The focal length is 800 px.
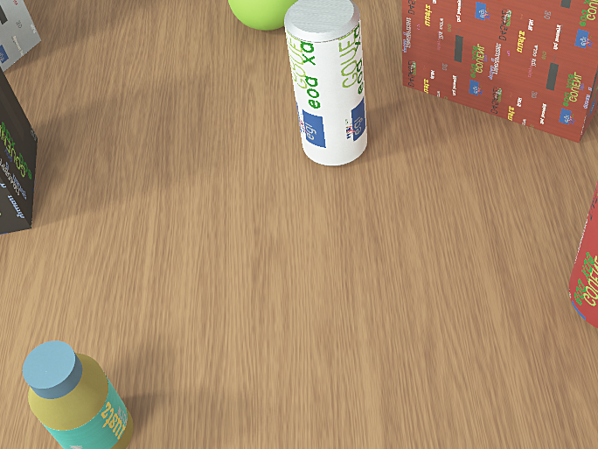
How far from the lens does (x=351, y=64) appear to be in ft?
1.842

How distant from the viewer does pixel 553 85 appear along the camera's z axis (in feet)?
1.963

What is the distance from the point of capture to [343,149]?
62.1 centimetres

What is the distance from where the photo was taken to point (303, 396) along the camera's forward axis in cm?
52.0

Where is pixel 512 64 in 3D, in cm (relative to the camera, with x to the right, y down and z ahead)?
(16.3, -12.2, 60.5)

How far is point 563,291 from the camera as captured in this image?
0.547 metres

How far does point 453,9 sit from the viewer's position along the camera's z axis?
59.8 centimetres

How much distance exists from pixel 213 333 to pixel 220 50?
306mm

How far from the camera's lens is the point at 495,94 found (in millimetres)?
637

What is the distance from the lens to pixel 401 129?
0.657 meters

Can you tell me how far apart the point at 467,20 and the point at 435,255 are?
0.179 m

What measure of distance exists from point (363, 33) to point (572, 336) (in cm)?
35.0

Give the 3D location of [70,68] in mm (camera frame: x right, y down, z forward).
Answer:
(-217, -148, 753)

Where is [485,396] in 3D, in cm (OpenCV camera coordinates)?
(11.8, 10.9, 50.6)

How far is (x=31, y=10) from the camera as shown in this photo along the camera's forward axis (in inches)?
32.21
